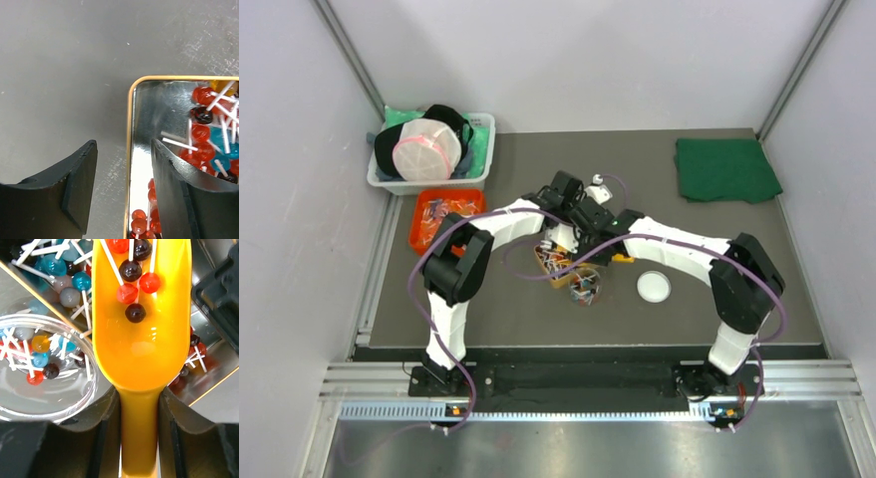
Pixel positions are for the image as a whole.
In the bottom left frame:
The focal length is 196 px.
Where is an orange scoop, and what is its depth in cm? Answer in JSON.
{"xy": [141, 338], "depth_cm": 13.6}
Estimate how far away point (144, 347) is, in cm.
13.4
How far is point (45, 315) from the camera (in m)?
0.155
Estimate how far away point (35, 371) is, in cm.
17.7
